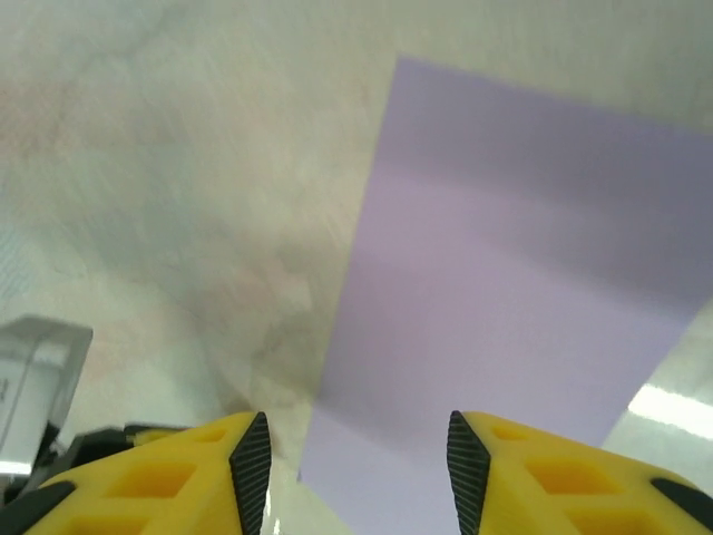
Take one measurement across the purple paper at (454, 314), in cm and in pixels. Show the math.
Physical size ≈ 10.1 cm
Endpoints: (344, 287), (657, 364)
Size in pixels = sqrt((657 - 344)^2 + (364 - 287)^2) = 322 px
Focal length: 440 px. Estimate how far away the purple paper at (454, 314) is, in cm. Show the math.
Depth = focal length * physical size / size in pixels = 440 * 10.1 / 322 = 13.8 cm
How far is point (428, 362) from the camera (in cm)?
15.7
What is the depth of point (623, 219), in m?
0.110
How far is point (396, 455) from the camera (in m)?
0.180
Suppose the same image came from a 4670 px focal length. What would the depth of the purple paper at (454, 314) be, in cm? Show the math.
Depth = focal length * physical size / size in pixels = 4670 * 10.1 / 322 = 146.5 cm
